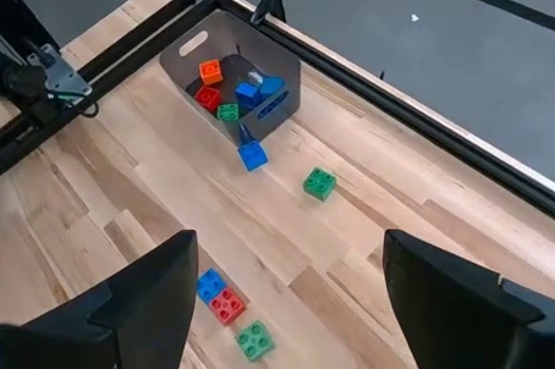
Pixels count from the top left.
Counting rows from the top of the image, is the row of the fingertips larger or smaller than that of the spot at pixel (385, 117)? Larger.
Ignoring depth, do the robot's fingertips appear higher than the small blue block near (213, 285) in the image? Yes.
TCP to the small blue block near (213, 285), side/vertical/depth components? Left: 6 cm / down: 24 cm / forward: 31 cm.
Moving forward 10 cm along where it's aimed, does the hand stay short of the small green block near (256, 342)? Yes.
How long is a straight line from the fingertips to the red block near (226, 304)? Approx. 39 cm.
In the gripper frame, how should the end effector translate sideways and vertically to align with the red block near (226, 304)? Left: 5 cm / down: 25 cm.
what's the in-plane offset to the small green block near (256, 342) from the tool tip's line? Left: 1 cm / down: 27 cm.
